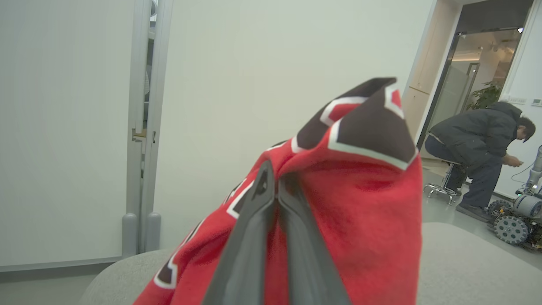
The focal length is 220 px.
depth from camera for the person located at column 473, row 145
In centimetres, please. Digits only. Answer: 175.4
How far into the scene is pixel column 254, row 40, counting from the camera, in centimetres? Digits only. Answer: 62.6
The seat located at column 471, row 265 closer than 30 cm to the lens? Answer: No.
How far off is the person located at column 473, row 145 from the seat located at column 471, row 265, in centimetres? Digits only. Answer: 174.1
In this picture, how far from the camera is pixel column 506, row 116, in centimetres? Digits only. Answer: 163.5
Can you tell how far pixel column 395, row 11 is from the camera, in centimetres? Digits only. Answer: 79.5
